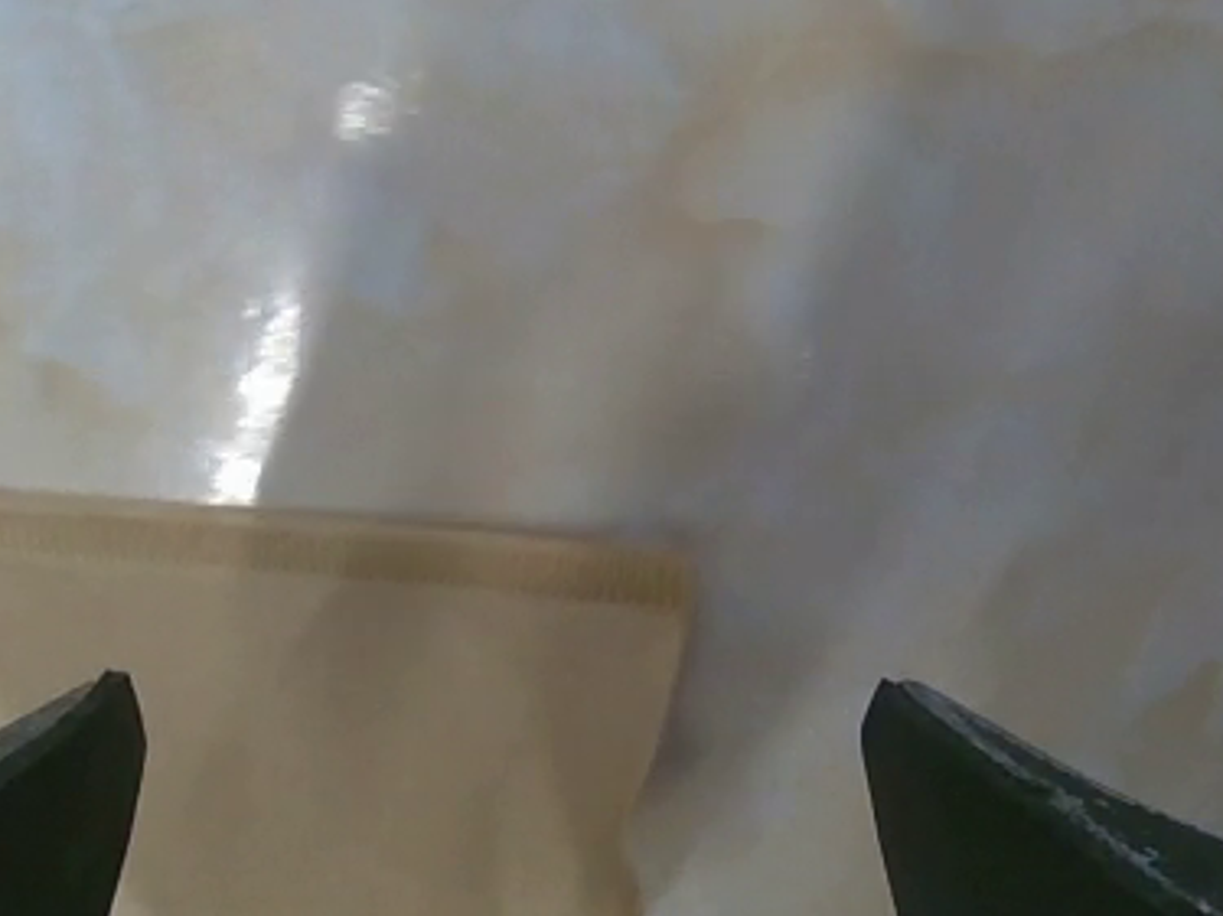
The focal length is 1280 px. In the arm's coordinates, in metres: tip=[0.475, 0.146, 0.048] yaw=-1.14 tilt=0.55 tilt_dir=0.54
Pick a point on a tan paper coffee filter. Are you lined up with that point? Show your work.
Tan paper coffee filter: pixel (399, 718)
Going straight down, the gripper lands at: (517, 633)
Gap right in the picture ≈ -0.016 m
Gap up in the picture ≈ -0.010 m
Picture right, in the arm's axes = (cos(yaw), sin(yaw)) = (cos(-1.14), sin(-1.14)) = (0.418, -0.909)
Picture up, in the arm's axes = (-sin(yaw), cos(yaw)) = (0.909, 0.418)
Move = gap right × picture right + gap up × picture up = -0.016 × (0.418, -0.909) + (-0.010) × (0.909, 0.418) = (-0.016, 0.010) m
Goal = tip + move = (0.475, 0.146) + (-0.016, 0.010) = (0.459, 0.156) m
Distance to move = √((-0.016)² + 0.010²) = 0.019 m
Lined up (within 0.02 m)? 0.019 < 0.02, so yes
